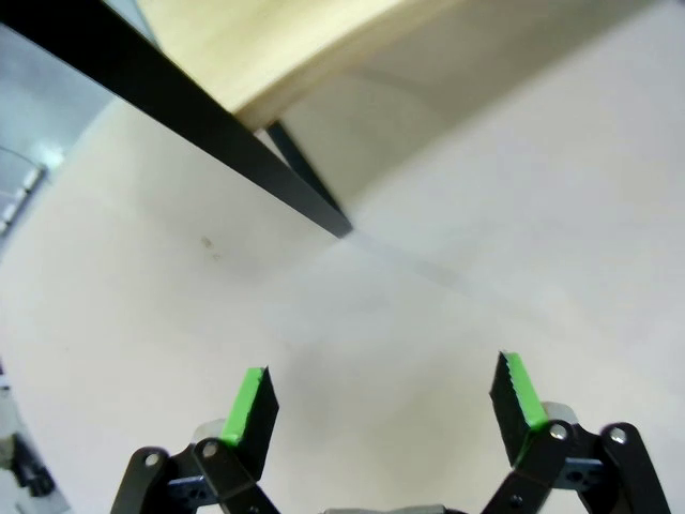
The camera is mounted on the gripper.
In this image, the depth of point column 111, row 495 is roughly 0.262 m.
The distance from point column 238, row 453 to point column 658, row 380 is 0.275 m.
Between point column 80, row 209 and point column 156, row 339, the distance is 0.144 m.
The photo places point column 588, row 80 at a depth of 0.227 m.
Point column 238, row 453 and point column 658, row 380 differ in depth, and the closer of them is point column 238, row 453.
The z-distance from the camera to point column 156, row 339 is 0.264 m.
